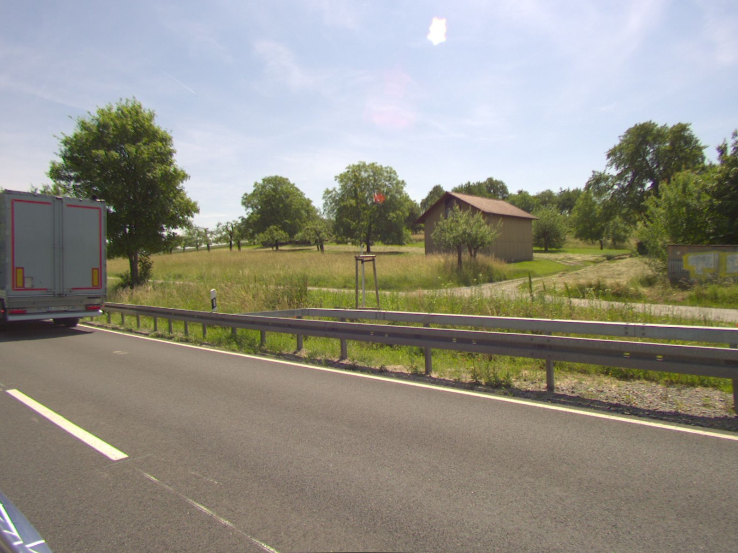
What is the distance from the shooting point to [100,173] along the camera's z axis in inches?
927

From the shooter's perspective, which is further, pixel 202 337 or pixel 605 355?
pixel 202 337

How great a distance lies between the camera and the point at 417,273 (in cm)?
2565

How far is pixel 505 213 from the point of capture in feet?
149

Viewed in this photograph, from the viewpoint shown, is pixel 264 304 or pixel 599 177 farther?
pixel 599 177

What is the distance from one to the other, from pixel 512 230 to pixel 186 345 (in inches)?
1553

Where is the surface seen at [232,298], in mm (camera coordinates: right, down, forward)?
(-4868, 762, 16392)

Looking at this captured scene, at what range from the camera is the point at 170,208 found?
26052 millimetres

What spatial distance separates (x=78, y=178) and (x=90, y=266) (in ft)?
55.9

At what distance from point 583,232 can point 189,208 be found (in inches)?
2749

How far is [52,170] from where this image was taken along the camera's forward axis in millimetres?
25290

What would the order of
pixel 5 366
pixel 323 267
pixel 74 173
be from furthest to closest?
pixel 323 267
pixel 74 173
pixel 5 366

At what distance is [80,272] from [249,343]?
18.3 ft

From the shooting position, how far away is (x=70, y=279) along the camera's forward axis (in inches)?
478

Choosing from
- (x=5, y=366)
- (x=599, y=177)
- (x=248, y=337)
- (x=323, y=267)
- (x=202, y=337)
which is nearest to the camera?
(x=5, y=366)

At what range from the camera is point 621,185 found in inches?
2224

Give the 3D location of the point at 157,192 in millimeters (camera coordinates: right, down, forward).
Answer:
(-11357, -4371, 24598)

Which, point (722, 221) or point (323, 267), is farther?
point (323, 267)

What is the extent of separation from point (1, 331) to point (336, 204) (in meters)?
54.4

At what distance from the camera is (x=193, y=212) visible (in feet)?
86.9

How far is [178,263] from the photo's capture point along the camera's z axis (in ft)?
170

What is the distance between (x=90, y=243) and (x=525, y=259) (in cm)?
4241

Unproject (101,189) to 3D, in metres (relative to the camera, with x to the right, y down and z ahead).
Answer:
(-13.52, -4.28, 23.04)
